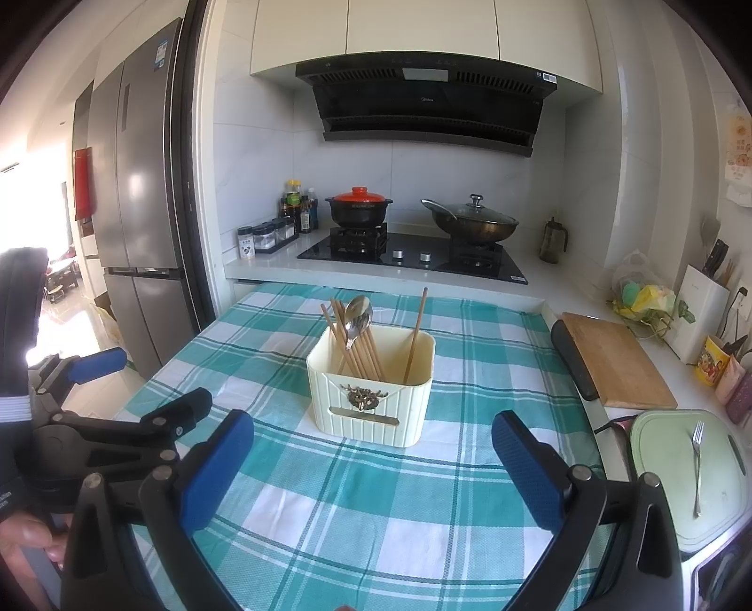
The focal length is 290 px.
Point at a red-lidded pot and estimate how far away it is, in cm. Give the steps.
Pixel: (360, 209)
Opposite edges: (330, 207), (387, 207)
Size in the image = 387 - 330 = 57 px
True size ~ 20.3 cm
Depth = focal length * true size / size in the image = 290 * 20.3 / 57 = 103.3 cm
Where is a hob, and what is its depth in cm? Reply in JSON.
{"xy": [414, 256], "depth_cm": 94.8}
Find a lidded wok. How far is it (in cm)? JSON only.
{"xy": [475, 223], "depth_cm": 81.8}
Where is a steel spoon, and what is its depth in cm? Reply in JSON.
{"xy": [357, 315], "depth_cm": 41.7}
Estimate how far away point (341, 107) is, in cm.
90.7
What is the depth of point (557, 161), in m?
0.924
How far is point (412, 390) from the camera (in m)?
0.329
